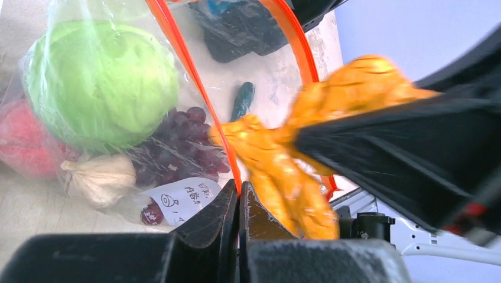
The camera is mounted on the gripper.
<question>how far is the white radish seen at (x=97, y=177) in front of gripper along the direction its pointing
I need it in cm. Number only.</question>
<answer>2.4</answer>
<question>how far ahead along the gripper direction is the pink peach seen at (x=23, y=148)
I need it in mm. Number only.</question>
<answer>61</answer>
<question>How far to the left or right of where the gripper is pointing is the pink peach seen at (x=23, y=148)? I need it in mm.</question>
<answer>left by 192</answer>
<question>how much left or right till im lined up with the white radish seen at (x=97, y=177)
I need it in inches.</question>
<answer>left by 4.2</answer>
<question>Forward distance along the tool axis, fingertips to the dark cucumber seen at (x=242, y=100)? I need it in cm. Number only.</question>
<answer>25.6</answer>
